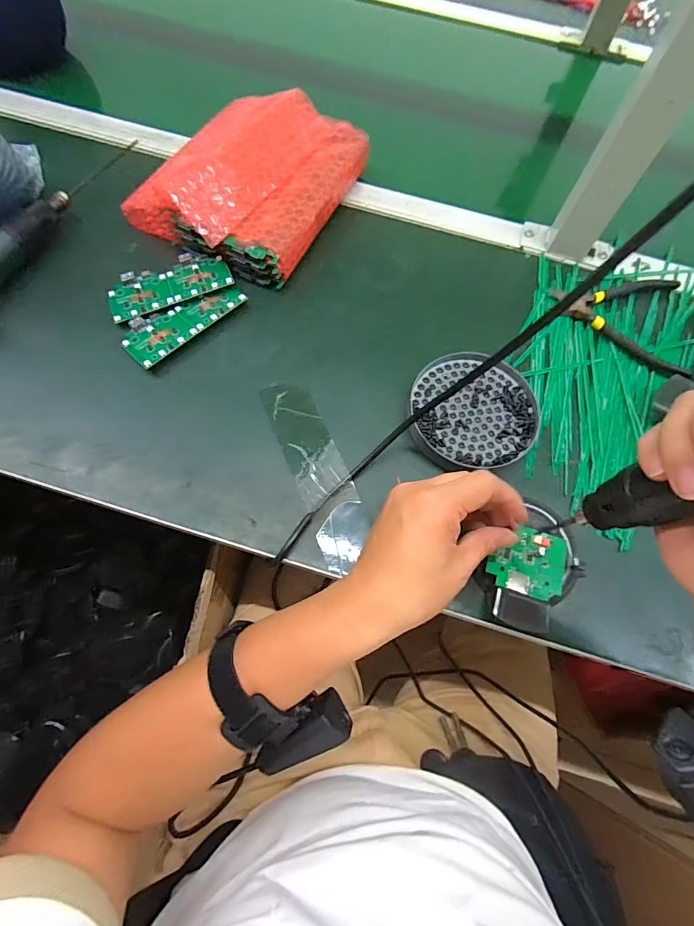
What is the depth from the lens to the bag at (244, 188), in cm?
44.4
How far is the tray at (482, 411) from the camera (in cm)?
38.4
